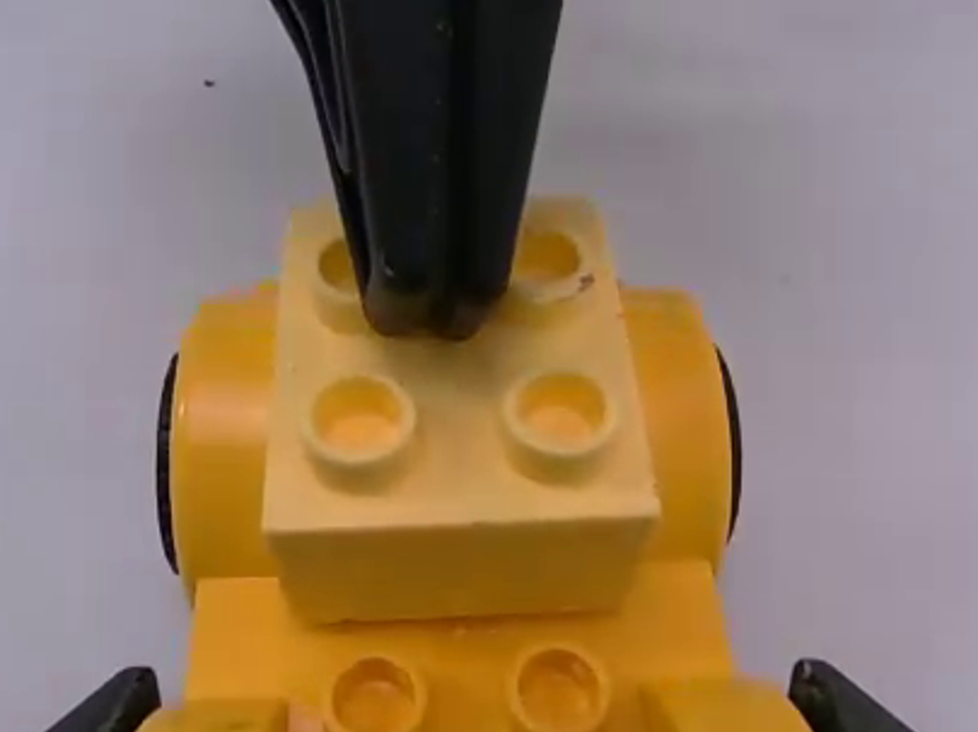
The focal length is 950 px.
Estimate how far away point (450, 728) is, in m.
0.083
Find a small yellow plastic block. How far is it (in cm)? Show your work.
Pixel: (447, 477)
Edge pixels: (271, 416), (638, 400)
Span in pixels = sqrt((638 - 271)^2 + (416 - 400)^2) = 367 px
Actual span: about 3.1 cm
Distance = focal length * actual span / span in pixels = 950 * 3.1 / 367 = 8.0 cm
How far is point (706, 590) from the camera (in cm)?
9.4
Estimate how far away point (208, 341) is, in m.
0.095
